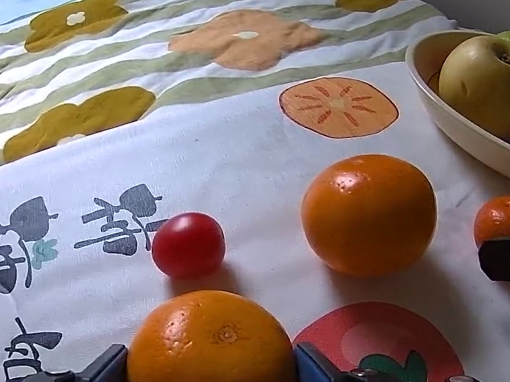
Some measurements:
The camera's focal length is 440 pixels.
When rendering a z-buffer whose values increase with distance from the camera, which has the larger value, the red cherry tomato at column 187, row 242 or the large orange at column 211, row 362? the red cherry tomato
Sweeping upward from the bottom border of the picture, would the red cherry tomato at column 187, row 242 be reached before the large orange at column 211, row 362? no
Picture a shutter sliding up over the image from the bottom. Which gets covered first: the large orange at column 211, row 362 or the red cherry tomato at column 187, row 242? the large orange
